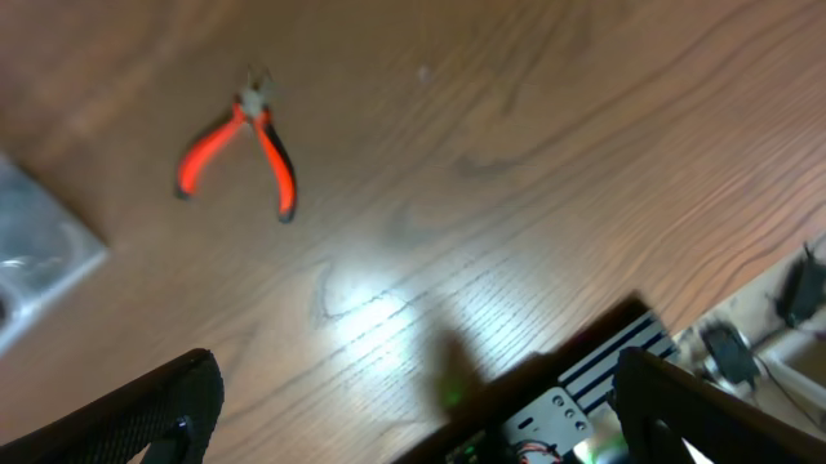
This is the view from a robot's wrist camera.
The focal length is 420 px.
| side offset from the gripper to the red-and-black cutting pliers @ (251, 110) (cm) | 11.6 left |
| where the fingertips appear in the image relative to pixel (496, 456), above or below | above |
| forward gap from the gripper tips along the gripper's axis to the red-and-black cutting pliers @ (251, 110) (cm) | 23.7 |
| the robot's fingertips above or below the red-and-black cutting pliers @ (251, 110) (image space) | below |
